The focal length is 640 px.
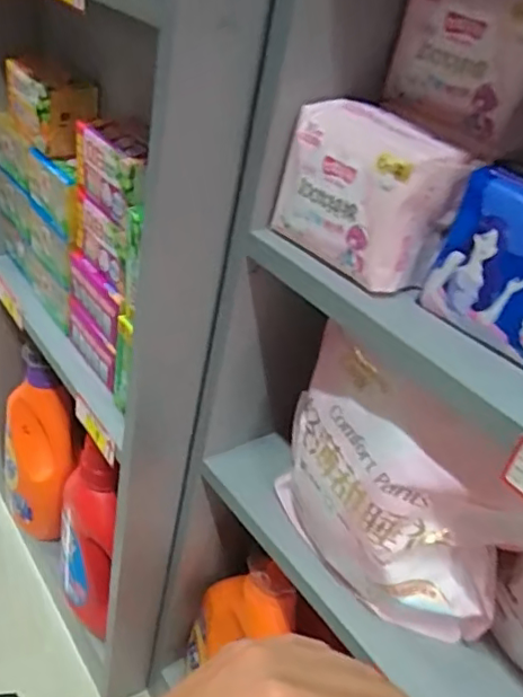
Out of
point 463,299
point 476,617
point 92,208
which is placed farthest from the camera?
point 92,208

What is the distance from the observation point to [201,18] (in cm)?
39.7

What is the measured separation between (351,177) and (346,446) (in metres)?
0.186

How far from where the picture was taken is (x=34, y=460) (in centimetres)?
89.8

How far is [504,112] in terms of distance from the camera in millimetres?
423

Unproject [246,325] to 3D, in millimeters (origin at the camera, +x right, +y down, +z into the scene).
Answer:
(-18, -16, 536)

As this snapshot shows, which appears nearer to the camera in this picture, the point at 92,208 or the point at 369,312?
the point at 369,312

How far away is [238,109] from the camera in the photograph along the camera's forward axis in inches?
17.97

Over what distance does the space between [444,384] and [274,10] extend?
0.249m

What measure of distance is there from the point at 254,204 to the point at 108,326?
22.9cm

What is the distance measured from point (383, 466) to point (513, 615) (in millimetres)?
161

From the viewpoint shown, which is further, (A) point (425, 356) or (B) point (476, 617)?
(B) point (476, 617)

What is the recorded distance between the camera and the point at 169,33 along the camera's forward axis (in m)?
0.397

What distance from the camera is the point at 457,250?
1.303 feet

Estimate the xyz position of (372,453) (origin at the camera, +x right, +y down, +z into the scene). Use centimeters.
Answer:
(7.2, 7.5, 45.4)

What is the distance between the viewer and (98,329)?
0.653 m

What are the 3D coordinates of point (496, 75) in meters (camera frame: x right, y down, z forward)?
(0.130, -0.155, 0.414)

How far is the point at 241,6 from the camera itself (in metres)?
0.405

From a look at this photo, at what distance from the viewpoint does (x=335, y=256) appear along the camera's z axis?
1.434 feet

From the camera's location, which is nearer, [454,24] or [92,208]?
[454,24]

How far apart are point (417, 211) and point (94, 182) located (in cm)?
32.0

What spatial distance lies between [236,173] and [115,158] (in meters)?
0.131

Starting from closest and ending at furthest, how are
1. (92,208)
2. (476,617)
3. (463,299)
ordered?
(463,299)
(476,617)
(92,208)
